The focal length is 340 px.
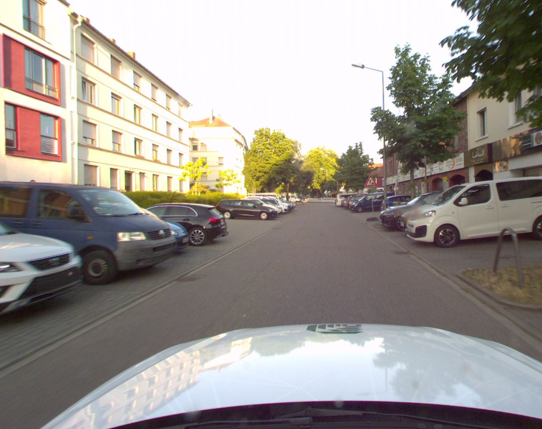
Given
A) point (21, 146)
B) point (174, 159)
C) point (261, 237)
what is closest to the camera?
point (261, 237)

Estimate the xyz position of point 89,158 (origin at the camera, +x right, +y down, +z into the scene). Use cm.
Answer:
(-1261, -401, 2658)

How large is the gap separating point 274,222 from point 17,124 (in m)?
15.1

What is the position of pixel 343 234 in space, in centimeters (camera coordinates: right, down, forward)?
(303, 83, 1350)

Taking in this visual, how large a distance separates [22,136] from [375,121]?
1961 cm

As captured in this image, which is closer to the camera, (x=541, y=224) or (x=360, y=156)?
(x=541, y=224)

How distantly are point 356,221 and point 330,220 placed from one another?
201 cm

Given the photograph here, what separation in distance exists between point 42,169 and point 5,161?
2.21 m

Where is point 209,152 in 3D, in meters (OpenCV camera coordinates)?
(-11.88, -12.64, 71.65)

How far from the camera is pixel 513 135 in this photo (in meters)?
14.4

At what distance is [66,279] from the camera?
18.2 feet

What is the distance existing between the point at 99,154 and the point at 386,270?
26310 mm

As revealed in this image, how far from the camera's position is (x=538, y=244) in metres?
8.04

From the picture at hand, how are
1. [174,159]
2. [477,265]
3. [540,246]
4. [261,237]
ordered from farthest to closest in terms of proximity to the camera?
[174,159] → [261,237] → [540,246] → [477,265]

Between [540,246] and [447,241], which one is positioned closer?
[540,246]

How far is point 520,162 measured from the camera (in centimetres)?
1405

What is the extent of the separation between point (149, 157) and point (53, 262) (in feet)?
104

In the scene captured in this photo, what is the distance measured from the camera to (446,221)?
9162 millimetres

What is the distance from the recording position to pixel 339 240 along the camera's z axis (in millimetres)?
11722

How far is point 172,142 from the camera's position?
40604 millimetres

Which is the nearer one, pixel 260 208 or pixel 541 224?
pixel 541 224

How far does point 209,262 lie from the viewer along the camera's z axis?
9185mm

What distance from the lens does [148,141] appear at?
3536cm
